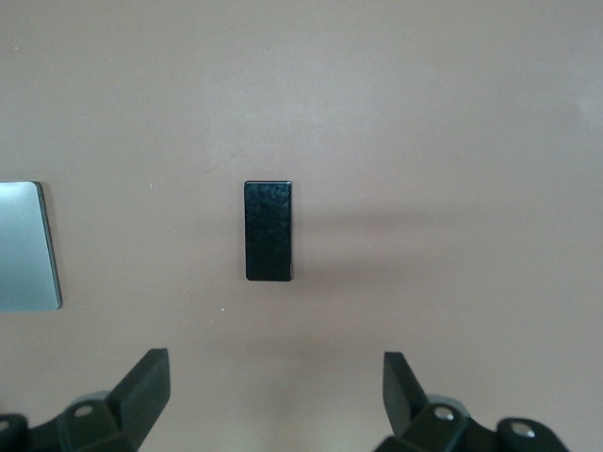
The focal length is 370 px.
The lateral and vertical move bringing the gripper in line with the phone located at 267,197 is 4.1 centimetres to the left and 6.0 centimetres up.
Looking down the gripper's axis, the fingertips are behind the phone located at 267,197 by 39.9 centimetres.
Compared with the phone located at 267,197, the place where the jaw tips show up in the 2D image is lower.
